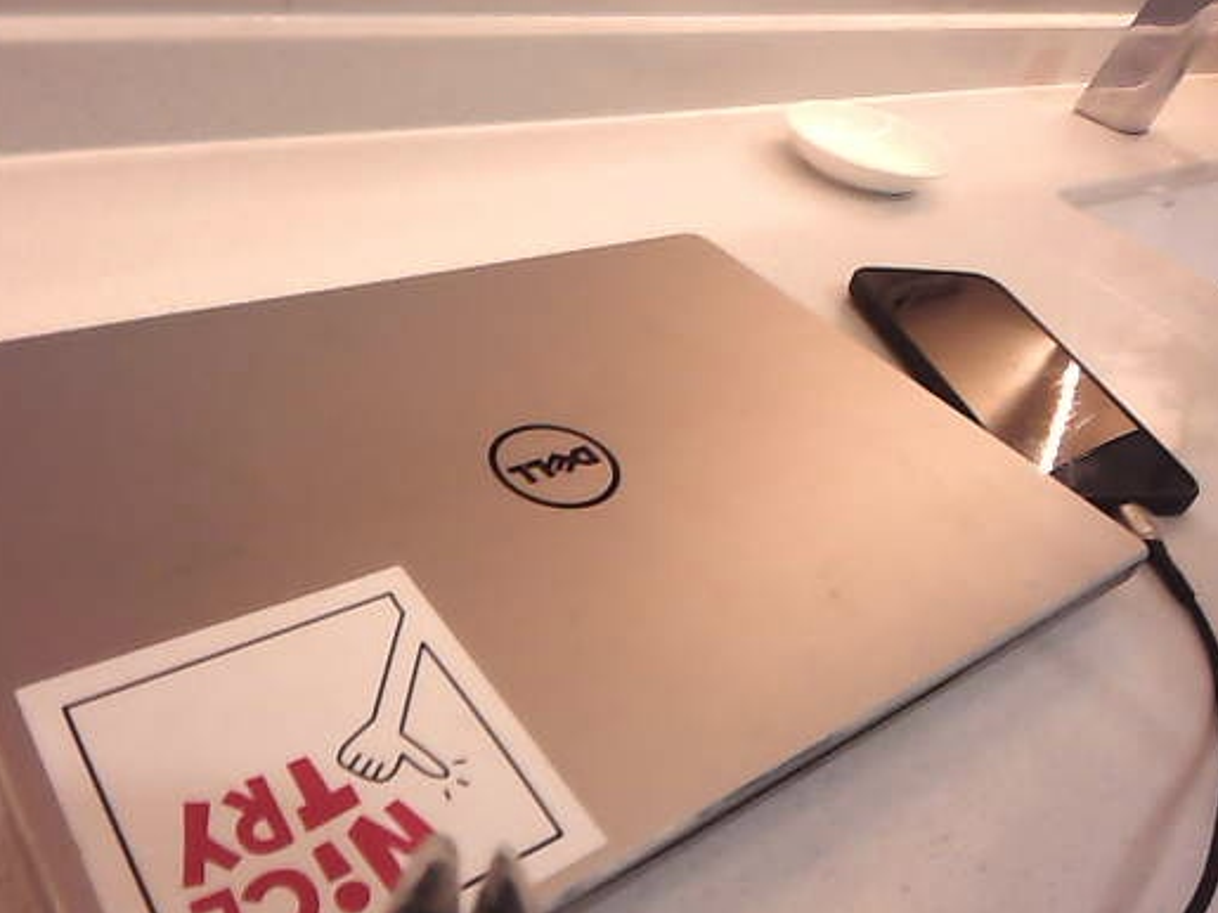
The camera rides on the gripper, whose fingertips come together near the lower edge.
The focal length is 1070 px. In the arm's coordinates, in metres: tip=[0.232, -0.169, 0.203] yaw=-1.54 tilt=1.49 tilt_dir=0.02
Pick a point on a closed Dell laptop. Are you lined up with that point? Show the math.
Closed Dell laptop: at (481, 514)
Going straight down, the gripper lands: below the picture
Error right in the picture ≈ -0.002 m
Error up in the picture ≈ 0.182 m
Picture right, in the arm's axes = (cos(yaw), sin(yaw)) = (cos(-1.54), sin(-1.54)) = (0.031, -1.000)
Picture up, in the arm's axes = (-sin(yaw), cos(yaw)) = (1.000, 0.031)
Move = error right * picture right + error up * picture up = -0.002 * (0.031, -1.000) + 0.182 * (1.000, 0.031) = (0.182, 0.008) m
Goal = tip + move = (0.232, -0.169) + (0.182, 0.008) = (0.414, -0.161) m
Distance to move = sqrt(0.182^2 + 0.008^2) = 0.182 m
Lined up (within 0.02 m)? 0.182 >= 0.02, so no
